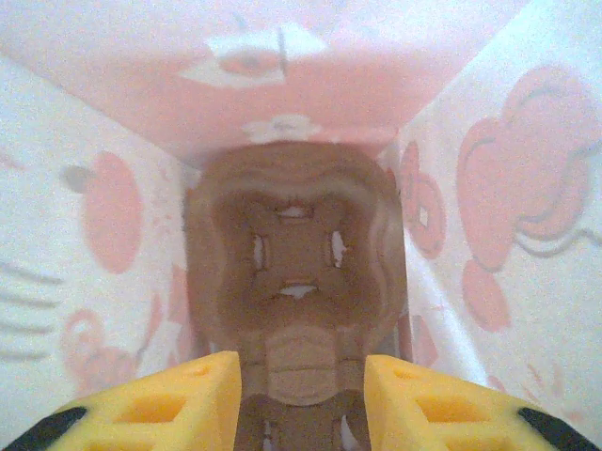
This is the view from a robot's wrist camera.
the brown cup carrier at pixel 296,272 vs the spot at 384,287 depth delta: 0.04m
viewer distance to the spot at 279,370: 0.18m
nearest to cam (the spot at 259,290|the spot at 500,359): the spot at 500,359
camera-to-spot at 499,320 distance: 0.11m
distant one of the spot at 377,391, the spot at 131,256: the spot at 131,256
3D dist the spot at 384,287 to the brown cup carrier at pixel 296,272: 0.06m
